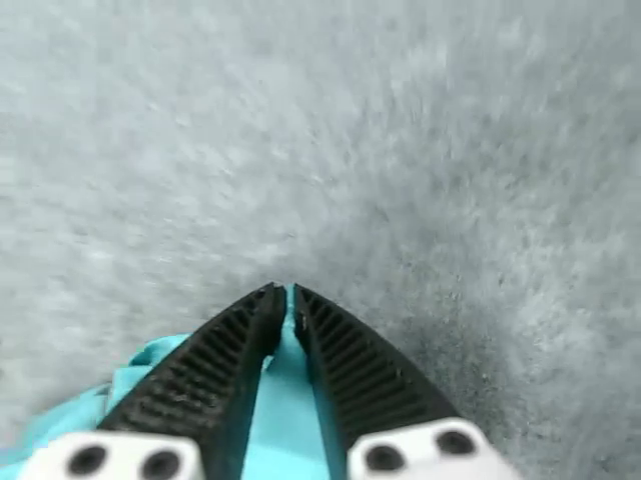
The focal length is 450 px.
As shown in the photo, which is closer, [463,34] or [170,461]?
[170,461]

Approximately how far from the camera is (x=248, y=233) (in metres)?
0.21

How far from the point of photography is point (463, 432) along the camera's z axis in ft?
0.26

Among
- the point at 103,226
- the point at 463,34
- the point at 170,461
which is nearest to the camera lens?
the point at 170,461

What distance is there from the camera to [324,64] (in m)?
0.19

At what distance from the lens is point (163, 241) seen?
21.9cm

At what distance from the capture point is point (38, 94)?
0.715 ft

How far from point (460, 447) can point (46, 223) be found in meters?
0.22

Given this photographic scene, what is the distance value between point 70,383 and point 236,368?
7.54 inches

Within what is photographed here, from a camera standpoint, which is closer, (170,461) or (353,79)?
(170,461)

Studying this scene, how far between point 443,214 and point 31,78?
0.20m

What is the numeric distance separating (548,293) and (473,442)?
125 millimetres

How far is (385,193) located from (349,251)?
30 mm

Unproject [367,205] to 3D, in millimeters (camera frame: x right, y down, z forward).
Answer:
(22, -12, 194)

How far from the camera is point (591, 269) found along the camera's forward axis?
0.18 meters

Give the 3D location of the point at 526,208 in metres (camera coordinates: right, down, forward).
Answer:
(0.084, -0.010, 0.180)

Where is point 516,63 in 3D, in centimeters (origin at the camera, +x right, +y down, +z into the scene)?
(7.6, -6.4, 17.3)

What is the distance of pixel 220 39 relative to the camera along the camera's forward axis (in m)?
0.19

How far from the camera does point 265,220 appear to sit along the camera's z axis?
0.21 metres

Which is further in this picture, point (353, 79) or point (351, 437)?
point (353, 79)

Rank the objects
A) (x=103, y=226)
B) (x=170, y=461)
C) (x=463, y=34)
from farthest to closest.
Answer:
(x=103, y=226), (x=463, y=34), (x=170, y=461)

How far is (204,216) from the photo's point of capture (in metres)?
0.21

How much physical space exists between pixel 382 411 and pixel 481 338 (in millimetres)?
119
